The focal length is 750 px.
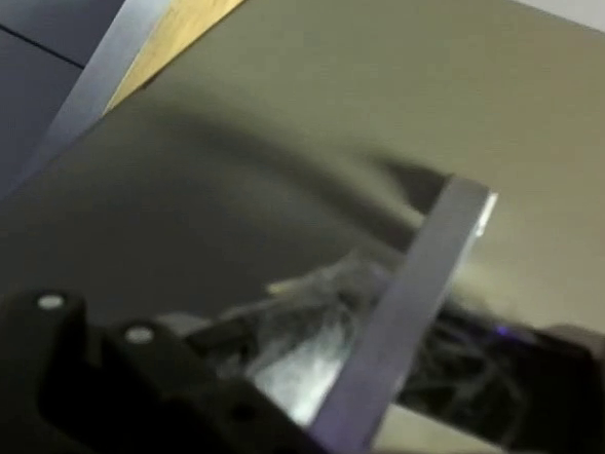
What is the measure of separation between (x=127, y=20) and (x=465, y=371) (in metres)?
0.375

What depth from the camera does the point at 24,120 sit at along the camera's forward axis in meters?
0.460

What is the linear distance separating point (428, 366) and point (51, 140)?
0.354 m

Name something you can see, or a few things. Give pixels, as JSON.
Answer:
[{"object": "handle bar", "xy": [446, 231]}]

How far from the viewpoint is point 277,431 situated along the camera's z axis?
88 millimetres

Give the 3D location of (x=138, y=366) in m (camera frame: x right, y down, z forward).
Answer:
(-0.024, 0.020, 0.107)

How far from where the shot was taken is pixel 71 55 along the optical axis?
468mm

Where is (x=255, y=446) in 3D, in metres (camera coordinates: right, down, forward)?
(-0.005, 0.025, 0.085)

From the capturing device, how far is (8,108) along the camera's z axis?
46.3cm

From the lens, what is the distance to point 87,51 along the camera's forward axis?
468mm

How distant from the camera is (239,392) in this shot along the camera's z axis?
0.095 meters

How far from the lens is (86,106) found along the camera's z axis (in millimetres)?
446

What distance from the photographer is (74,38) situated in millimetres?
471
